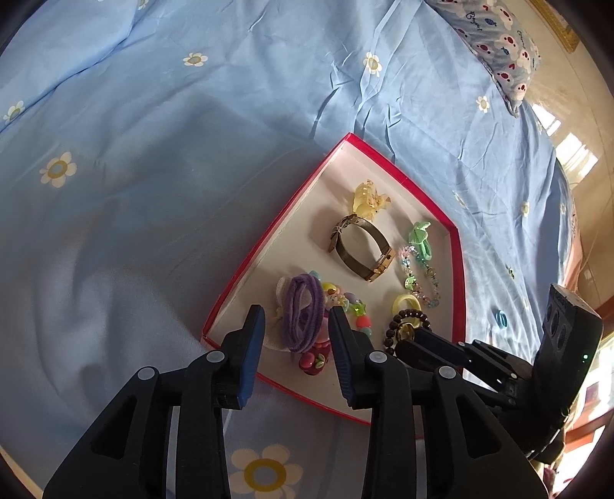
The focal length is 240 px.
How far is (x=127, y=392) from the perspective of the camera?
0.05 meters

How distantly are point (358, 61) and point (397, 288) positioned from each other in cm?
39.4

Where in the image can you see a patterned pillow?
[498, 42]

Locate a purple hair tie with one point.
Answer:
(302, 314)

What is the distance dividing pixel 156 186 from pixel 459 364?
283 mm

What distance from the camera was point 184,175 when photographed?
0.582ft

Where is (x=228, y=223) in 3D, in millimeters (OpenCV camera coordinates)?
(-48, -21, 165)

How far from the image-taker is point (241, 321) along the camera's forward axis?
0.13 m

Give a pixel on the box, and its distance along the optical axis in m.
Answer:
(245, 264), 0.123 m

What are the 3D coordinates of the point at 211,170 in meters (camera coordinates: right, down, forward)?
(-0.074, -0.071, 0.188)

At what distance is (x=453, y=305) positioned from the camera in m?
0.22

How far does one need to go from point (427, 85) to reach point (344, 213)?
0.41 meters

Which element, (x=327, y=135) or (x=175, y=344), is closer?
(x=175, y=344)

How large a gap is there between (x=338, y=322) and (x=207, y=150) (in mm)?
198

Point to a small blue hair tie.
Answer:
(501,318)

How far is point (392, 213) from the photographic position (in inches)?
10.49

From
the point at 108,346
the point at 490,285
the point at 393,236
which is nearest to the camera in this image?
the point at 108,346

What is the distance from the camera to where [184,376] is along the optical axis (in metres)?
0.07

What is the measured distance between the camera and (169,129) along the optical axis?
20.6 centimetres

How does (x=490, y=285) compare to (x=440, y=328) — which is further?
(x=490, y=285)

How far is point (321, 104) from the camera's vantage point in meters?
0.35

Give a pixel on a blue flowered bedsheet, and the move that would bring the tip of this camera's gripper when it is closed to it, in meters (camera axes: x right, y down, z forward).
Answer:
(192, 153), offset (-0.100, -0.130, 0.068)
